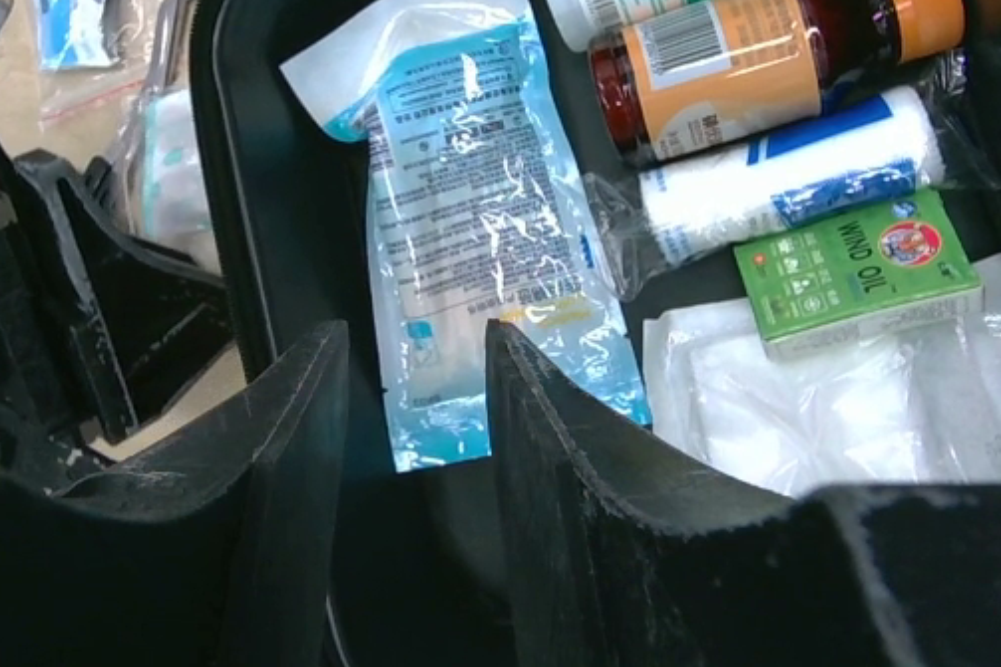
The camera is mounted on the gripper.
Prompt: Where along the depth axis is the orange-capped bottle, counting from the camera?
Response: 22.2 cm

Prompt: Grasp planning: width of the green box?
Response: 3.6 cm

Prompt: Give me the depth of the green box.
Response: 21.8 cm

